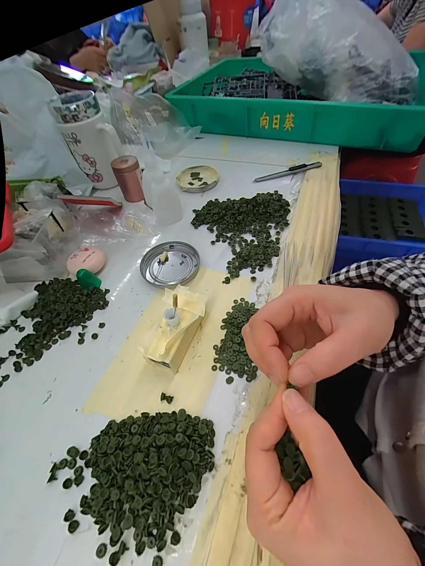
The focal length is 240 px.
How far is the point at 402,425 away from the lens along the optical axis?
0.246 metres

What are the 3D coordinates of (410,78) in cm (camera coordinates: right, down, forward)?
(40.6, -42.1, 48.6)

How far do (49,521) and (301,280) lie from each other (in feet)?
1.052

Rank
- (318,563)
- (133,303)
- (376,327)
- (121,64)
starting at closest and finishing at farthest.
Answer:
1. (318,563)
2. (376,327)
3. (133,303)
4. (121,64)

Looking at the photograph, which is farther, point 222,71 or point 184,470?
point 222,71

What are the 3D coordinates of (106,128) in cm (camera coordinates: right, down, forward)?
(-17.5, -25.5, 39.2)

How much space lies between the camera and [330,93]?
1.742ft

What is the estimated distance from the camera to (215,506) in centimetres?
17.8

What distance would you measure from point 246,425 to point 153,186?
1.040 ft

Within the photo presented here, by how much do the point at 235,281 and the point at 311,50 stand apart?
53.8 centimetres

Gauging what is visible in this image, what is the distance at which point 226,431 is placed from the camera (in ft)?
0.676

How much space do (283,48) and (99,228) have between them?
0.530 meters

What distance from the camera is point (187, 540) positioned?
0.551 feet

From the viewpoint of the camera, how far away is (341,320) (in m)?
0.169

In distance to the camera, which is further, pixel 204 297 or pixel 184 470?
pixel 204 297

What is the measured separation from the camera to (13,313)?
0.293 m

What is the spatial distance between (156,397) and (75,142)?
0.419m

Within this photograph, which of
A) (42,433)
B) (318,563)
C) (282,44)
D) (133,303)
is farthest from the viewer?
(282,44)

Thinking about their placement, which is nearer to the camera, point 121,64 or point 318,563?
point 318,563

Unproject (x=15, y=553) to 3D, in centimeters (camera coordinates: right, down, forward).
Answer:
(-14.3, 19.7, 17.2)

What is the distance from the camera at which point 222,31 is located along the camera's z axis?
1015 millimetres

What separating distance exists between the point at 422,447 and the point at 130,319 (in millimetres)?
290

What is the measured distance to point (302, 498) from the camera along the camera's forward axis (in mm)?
132
